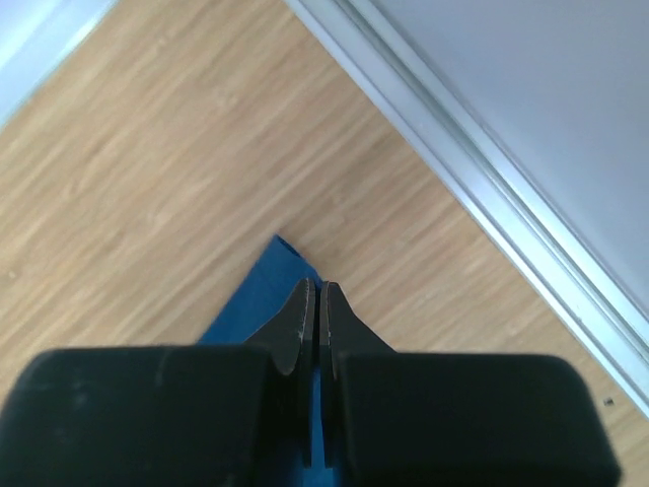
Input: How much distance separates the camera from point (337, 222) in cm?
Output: About 21.5 centimetres from the camera.
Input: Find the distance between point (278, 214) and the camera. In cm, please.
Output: 21.9 centimetres.
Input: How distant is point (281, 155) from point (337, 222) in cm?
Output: Somewhere around 4.7 centimetres.
